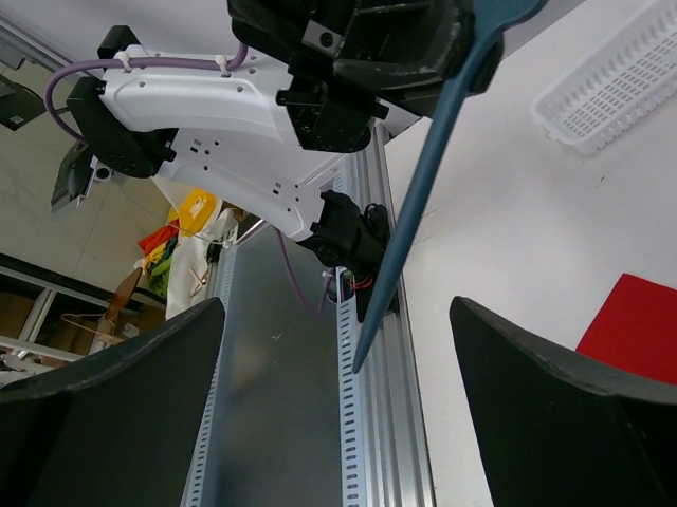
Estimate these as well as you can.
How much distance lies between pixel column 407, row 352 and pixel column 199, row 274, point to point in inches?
About 35.9 inches
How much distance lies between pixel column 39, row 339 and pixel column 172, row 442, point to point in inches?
About 114.2 inches
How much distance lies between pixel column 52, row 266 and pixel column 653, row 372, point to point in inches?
About 111.8 inches
